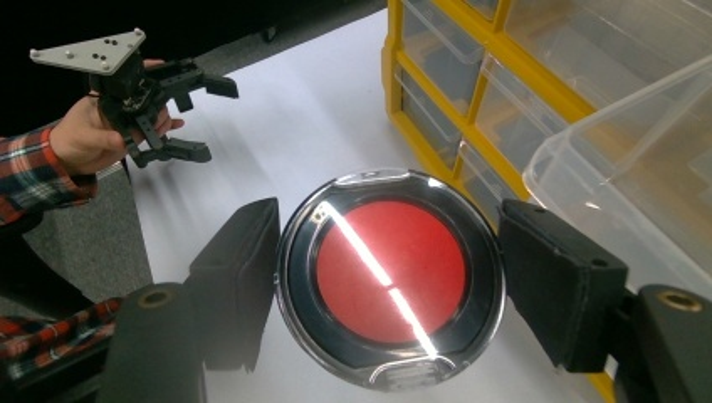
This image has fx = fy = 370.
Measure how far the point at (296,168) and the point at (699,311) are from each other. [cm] 43.9 cm
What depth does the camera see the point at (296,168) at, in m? 0.474 m
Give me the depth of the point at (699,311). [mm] 60 mm
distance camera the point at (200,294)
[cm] 6.7 cm
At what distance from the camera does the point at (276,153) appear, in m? 0.488 m
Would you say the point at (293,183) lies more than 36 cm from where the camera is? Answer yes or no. yes
